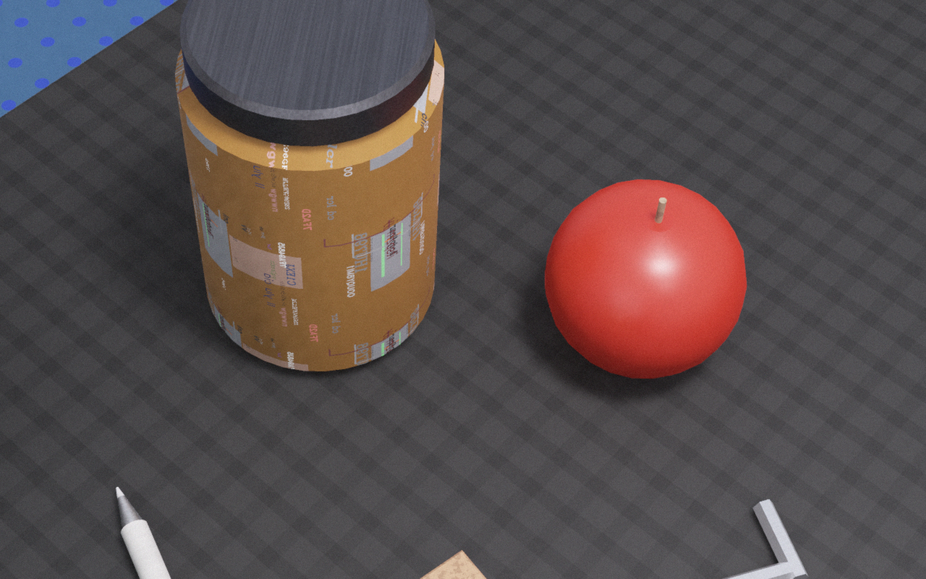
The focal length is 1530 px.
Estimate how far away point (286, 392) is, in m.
0.53
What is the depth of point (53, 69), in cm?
159.6
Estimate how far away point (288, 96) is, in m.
0.44
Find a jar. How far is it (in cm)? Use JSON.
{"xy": [314, 171], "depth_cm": 44.6}
